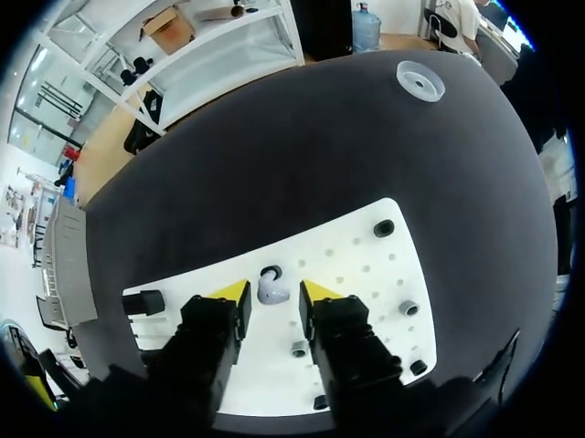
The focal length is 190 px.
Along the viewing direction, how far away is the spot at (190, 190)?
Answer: 17.2 centimeters
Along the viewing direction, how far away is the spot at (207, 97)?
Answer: 105.8 centimeters
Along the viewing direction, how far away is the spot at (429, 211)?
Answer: 12.0 centimeters
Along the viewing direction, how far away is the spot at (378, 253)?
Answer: 11.7 centimeters
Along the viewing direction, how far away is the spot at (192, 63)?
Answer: 112.6 centimeters
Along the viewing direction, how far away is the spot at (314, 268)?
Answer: 12.5 centimeters
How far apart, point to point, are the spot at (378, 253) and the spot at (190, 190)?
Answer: 17.1 centimeters
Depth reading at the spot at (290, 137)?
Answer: 16.0 centimeters
